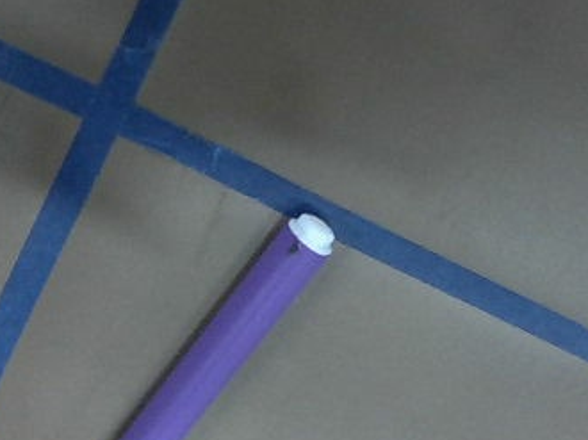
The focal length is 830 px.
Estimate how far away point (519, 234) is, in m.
0.251
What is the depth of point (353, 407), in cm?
26.3
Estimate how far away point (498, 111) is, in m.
0.239
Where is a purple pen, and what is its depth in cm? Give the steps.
Location: (296, 250)
Edge pixels: (169, 373), (210, 405)
Size in the image = sqrt((210 - 169)^2 + (405 - 373)^2) = 52 px
Actual size ≈ 1.5 cm
Depth = focal length * actual size / size in the image = 830 * 1.5 / 52 = 23.9 cm
